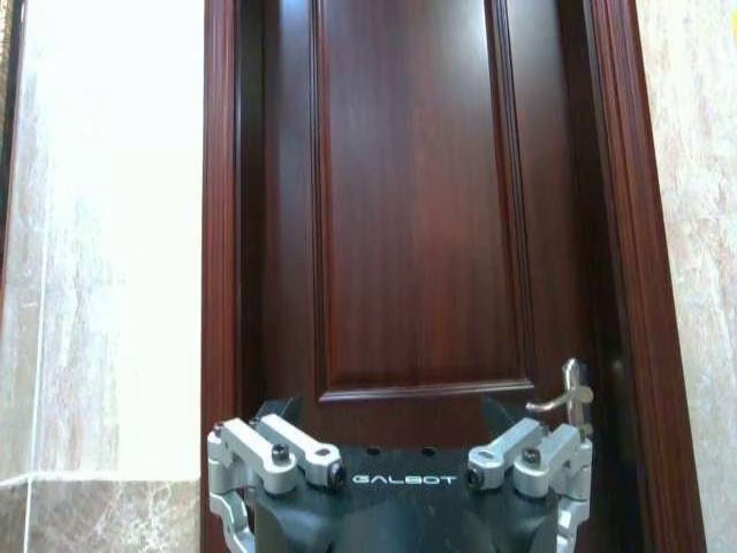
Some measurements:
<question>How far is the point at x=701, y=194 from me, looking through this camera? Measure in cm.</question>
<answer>Around 63.3 cm.</answer>
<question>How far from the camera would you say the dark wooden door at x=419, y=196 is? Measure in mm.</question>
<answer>Somewhere near 810 mm.</answer>
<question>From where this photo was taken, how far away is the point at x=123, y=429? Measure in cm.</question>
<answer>Looks like 77.2 cm.</answer>
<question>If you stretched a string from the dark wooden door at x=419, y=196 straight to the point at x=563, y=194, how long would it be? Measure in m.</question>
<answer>I'd say 0.290 m.</answer>
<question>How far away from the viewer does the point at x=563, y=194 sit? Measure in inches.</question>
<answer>It's roughly 29.7 in from the lens.</answer>
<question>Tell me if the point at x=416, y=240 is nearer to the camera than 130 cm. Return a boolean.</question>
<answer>true</answer>
